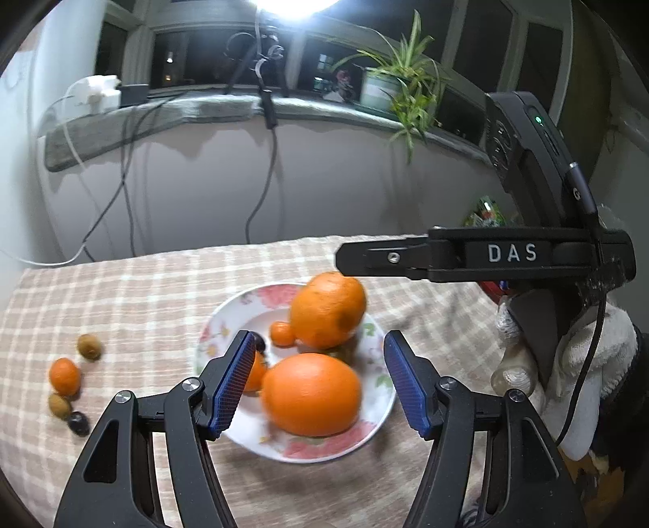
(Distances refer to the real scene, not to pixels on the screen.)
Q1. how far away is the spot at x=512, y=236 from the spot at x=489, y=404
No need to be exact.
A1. 6 centimeters.

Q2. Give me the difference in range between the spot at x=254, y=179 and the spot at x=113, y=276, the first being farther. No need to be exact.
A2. 19 centimeters.

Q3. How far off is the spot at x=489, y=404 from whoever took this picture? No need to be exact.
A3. 6 centimeters.

